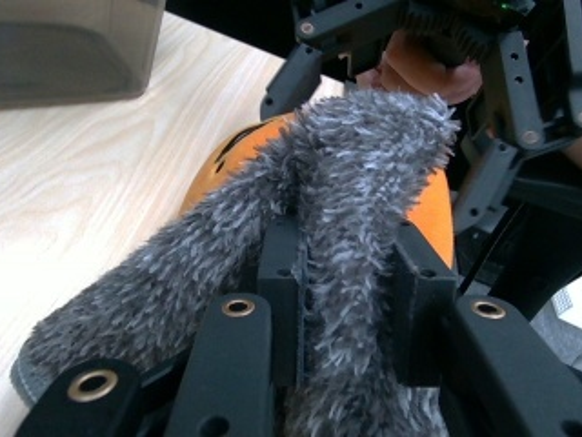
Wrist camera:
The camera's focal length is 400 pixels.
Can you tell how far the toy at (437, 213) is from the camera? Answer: about 12.3 cm
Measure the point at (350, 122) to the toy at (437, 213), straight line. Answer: about 4.3 cm
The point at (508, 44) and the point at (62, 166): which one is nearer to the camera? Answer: the point at (508, 44)
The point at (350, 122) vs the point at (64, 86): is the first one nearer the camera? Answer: yes
